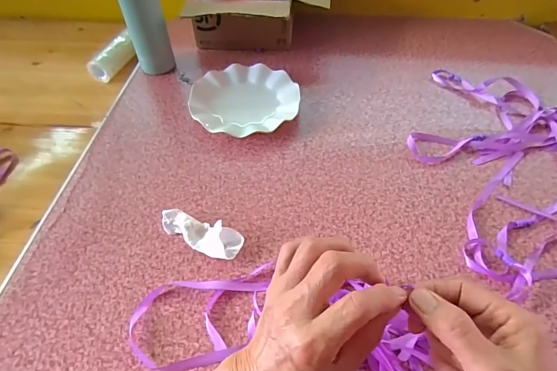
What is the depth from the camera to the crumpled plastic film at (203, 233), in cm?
44.5
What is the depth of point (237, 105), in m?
0.595
